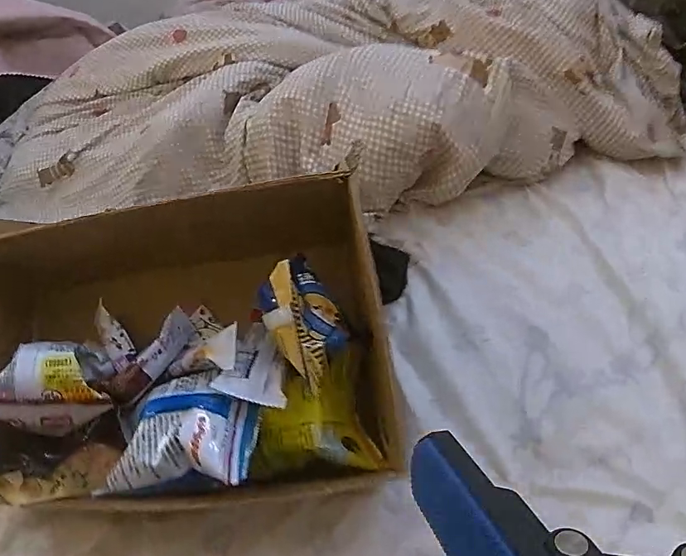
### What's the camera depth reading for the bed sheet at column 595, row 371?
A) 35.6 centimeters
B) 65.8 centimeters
A

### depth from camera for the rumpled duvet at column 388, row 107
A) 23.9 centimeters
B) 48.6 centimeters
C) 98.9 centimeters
B

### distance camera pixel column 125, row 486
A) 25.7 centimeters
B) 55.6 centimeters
A

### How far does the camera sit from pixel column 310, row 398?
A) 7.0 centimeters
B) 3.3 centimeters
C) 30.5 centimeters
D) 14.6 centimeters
C

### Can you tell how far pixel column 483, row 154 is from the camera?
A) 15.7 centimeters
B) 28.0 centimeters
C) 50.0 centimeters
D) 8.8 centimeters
C

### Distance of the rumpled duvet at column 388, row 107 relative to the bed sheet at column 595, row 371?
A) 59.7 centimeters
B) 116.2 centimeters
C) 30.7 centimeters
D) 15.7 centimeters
C

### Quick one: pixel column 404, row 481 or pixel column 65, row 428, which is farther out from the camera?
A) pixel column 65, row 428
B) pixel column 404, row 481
B

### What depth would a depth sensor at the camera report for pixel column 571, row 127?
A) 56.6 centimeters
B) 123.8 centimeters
A

